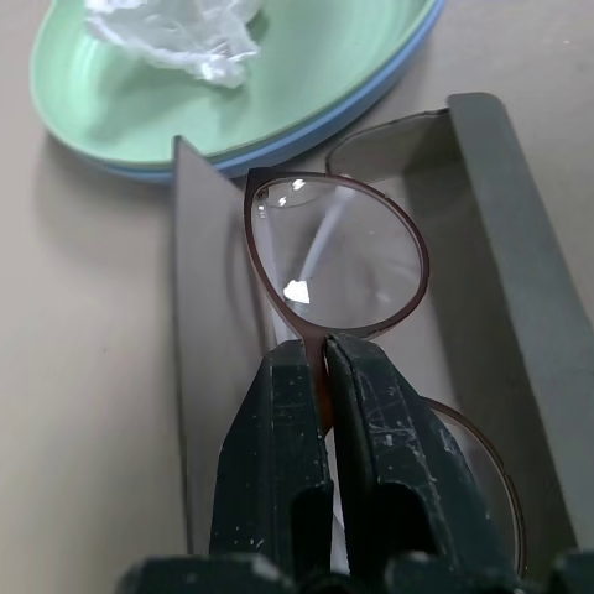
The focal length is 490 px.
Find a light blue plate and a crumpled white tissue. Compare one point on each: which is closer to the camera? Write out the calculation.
Light blue plate: at (396, 63), depth ~ 17.3 cm
Crumpled white tissue: at (181, 30), depth ~ 21.7 cm
Depths: 17.3 < 21.7
Answer: light blue plate
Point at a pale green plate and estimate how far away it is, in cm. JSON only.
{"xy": [279, 87], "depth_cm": 20.6}
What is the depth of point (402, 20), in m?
0.187
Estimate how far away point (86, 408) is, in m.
0.185
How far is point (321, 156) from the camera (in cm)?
18.8
